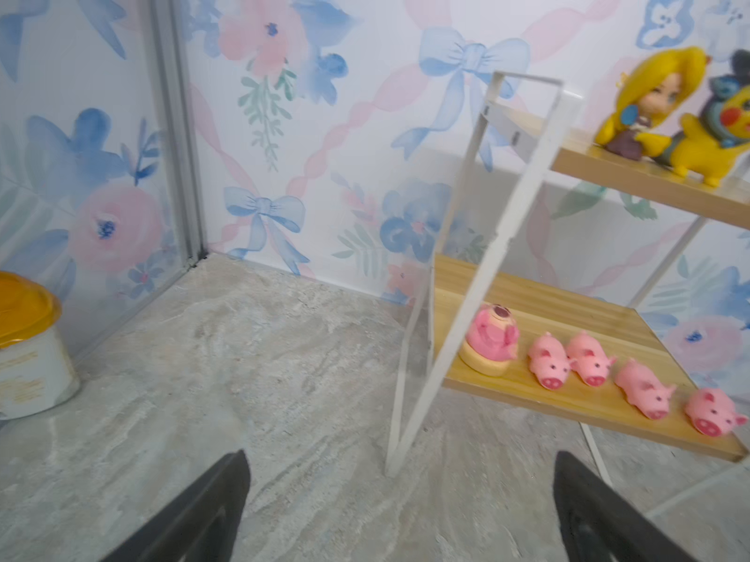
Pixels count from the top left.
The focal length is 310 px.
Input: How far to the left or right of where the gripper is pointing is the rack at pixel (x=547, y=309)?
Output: right 17.8 cm
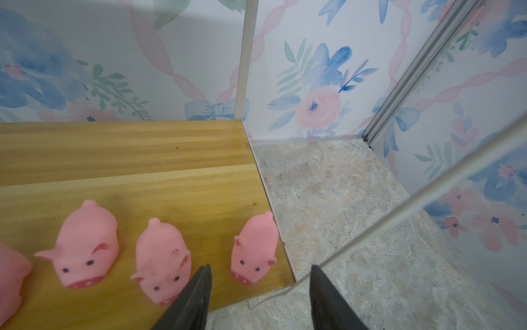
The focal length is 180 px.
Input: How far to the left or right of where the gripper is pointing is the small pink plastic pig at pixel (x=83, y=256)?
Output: left 10.7 cm
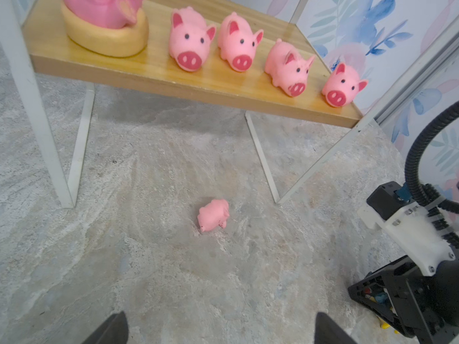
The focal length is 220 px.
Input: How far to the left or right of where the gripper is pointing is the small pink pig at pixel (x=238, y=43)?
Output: right 1.6 cm
